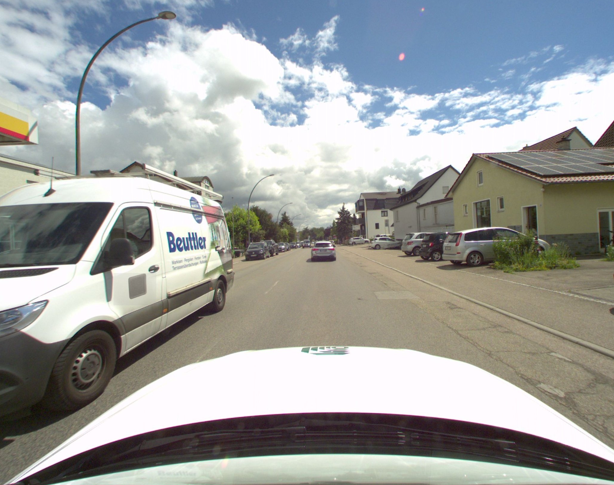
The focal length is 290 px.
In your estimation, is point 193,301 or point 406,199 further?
point 406,199

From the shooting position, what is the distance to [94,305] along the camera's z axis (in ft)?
10.1

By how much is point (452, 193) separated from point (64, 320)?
2443cm

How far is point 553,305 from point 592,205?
40.8 ft

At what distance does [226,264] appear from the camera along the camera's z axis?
709cm

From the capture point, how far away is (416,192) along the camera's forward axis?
166 feet

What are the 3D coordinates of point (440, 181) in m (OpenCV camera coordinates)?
(21.45, -9.70, 45.38)

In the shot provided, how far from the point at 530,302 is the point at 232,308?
6374 millimetres

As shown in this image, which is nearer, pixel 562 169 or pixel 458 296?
pixel 458 296

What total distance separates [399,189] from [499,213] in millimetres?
56079

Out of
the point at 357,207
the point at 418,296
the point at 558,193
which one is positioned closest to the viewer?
the point at 418,296

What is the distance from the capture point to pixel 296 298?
751 centimetres

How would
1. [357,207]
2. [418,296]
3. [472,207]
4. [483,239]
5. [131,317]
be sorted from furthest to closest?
[357,207]
[472,207]
[483,239]
[418,296]
[131,317]

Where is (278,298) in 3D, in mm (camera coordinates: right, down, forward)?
(-719, 1430, 7563)

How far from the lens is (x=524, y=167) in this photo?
14.8 meters

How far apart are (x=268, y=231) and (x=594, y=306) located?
4413 cm

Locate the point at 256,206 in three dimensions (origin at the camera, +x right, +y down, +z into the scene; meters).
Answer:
(-8.23, -5.98, 48.42)

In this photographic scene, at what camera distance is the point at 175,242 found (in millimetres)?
4830

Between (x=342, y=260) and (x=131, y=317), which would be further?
(x=342, y=260)

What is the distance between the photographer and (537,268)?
31.2 feet

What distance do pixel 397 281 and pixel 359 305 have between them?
3.74m

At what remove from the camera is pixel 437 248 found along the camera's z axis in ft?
49.1

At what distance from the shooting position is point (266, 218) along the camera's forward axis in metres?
47.7
